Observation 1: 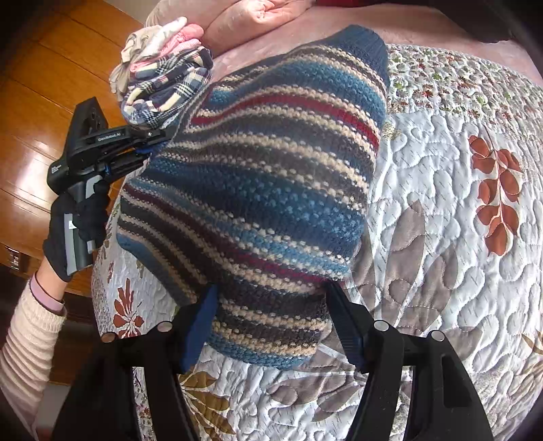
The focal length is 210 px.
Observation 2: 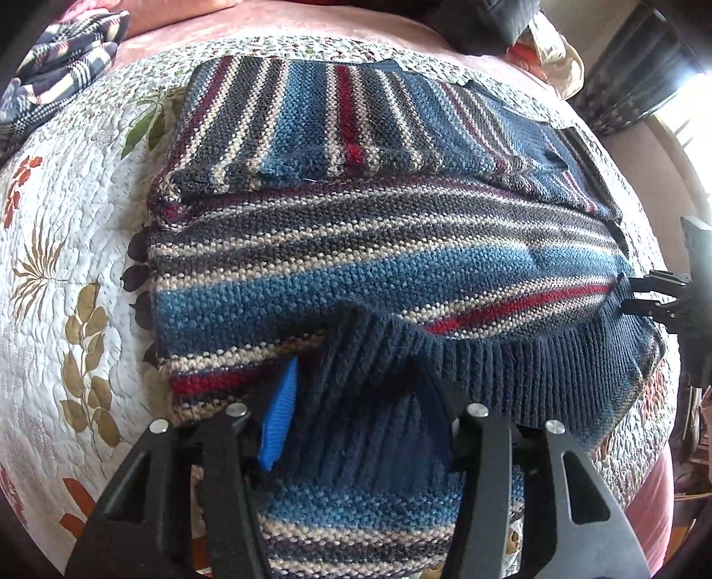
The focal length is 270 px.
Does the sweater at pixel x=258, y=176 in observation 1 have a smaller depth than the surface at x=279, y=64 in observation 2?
yes
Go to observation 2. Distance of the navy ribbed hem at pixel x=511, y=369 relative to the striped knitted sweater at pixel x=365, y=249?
10.5 cm
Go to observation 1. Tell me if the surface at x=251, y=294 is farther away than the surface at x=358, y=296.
no
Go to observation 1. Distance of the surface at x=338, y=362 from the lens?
12.0 cm
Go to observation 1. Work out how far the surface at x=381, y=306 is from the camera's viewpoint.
11.8 cm
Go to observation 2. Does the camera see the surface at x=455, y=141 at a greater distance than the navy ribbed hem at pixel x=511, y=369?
yes
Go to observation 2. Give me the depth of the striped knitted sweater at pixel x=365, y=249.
14.1 cm
